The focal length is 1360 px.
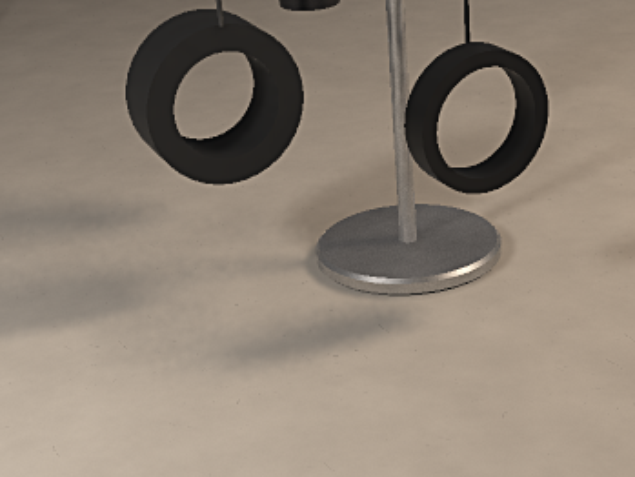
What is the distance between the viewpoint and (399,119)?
1.003 metres

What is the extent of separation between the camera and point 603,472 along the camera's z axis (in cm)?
76.9

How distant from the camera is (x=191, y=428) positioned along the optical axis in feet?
2.793

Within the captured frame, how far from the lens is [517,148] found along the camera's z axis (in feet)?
3.010

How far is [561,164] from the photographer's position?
47.38 inches
